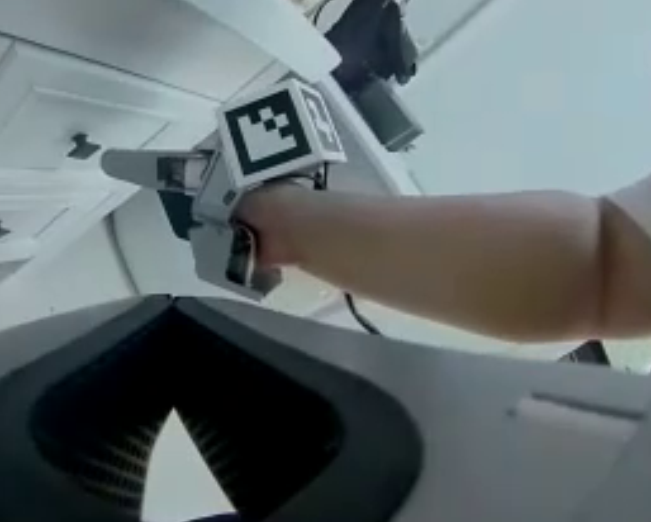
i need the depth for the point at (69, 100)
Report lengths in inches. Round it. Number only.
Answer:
10
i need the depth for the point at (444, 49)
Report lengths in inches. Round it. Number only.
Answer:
55
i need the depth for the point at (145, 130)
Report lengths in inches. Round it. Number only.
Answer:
16
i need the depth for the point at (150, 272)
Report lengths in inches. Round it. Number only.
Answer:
38
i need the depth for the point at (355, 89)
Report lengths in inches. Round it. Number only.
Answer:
39
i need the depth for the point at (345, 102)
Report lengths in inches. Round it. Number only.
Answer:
33
